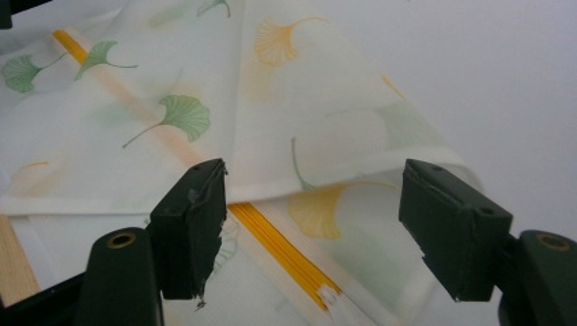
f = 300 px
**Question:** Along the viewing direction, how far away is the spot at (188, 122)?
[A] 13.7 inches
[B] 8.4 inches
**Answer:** B

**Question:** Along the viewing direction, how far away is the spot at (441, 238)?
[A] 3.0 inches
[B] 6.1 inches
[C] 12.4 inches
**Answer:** A

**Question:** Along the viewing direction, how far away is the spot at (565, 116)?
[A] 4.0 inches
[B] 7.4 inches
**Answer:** B

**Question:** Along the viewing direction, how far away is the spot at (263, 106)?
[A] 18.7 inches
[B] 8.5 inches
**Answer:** B

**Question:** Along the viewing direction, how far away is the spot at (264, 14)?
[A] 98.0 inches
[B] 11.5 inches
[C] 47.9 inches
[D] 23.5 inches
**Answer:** B

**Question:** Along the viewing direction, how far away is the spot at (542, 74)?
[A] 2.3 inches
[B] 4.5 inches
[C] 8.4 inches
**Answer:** C

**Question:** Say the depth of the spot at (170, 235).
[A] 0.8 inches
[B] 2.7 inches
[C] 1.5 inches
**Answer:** B

